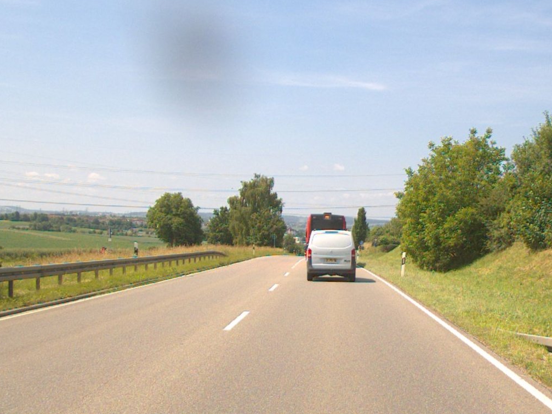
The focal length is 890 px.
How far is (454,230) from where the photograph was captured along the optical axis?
4873 cm

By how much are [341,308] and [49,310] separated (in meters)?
6.22

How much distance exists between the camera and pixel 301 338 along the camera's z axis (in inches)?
533

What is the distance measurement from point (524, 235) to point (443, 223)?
11091 mm

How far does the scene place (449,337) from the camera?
1399 cm

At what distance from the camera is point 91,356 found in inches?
455

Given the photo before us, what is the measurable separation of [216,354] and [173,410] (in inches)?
147

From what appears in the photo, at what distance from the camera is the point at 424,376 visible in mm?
9807

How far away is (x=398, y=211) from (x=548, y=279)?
72.6 ft

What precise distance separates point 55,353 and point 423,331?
6.11 m

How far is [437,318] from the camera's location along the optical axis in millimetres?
17116

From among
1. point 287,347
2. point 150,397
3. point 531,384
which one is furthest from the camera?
point 287,347

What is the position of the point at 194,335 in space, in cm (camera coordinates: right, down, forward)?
(-127, 193, 1405)

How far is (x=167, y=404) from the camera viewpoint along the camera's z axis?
8151 millimetres

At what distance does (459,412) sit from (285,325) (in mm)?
7931

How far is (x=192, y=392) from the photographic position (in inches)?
345

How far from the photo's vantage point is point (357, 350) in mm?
12183

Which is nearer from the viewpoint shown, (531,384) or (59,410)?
(59,410)

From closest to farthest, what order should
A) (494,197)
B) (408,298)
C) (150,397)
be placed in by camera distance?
(150,397), (408,298), (494,197)

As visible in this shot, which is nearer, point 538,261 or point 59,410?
point 59,410

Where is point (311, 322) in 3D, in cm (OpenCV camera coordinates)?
(65, 203, 1634)

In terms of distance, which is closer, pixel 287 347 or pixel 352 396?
pixel 352 396

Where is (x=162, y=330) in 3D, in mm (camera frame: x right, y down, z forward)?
(-1873, 1950, 14833)
